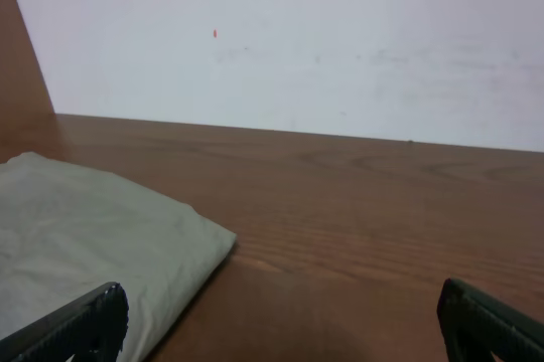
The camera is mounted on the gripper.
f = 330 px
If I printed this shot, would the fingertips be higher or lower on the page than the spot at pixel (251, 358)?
higher

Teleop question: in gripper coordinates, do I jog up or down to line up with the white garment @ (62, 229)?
down

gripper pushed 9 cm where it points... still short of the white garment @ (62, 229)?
yes

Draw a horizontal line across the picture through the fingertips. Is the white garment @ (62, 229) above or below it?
above

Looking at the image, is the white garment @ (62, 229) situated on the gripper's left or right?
left

